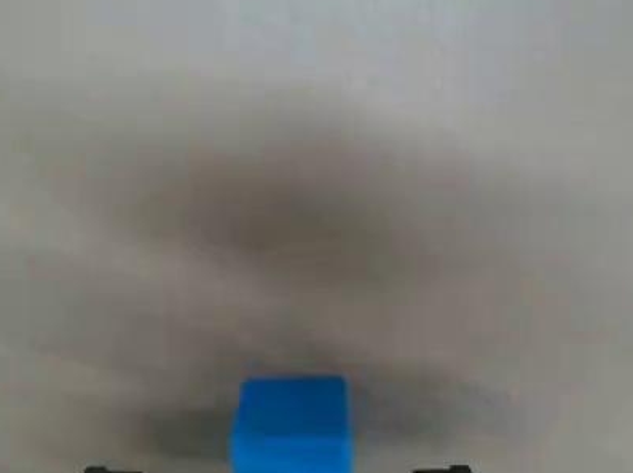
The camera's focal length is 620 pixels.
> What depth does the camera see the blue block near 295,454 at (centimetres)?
17 cm
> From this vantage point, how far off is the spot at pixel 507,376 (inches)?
8 in
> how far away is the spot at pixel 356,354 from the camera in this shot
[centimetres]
20 cm
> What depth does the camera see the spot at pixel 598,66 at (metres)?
0.18 m
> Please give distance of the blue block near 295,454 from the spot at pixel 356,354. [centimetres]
4 cm
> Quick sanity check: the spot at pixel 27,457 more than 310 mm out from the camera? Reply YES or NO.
NO
